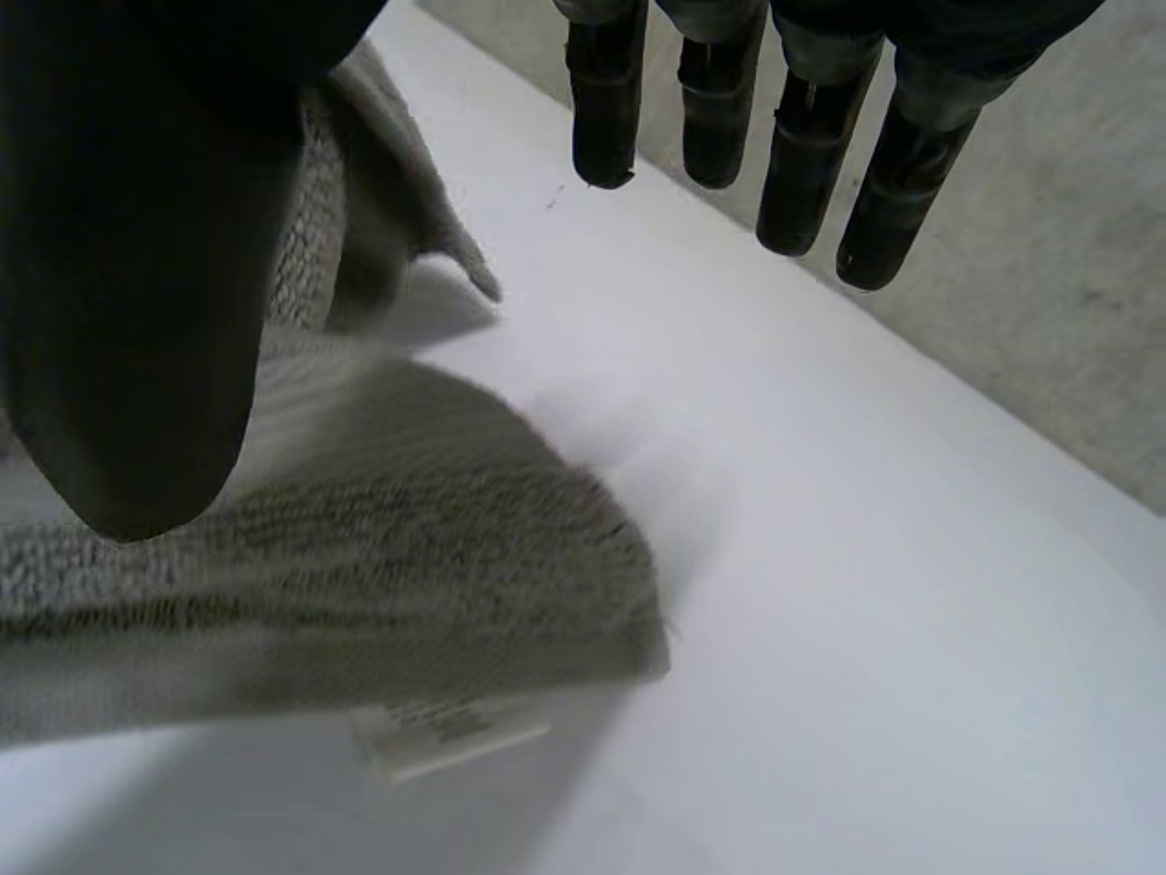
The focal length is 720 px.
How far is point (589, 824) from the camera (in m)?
0.173
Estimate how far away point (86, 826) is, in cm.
12.9
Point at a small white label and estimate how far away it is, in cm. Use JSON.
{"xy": [419, 739], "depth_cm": 17.0}
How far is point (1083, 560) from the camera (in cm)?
43.3
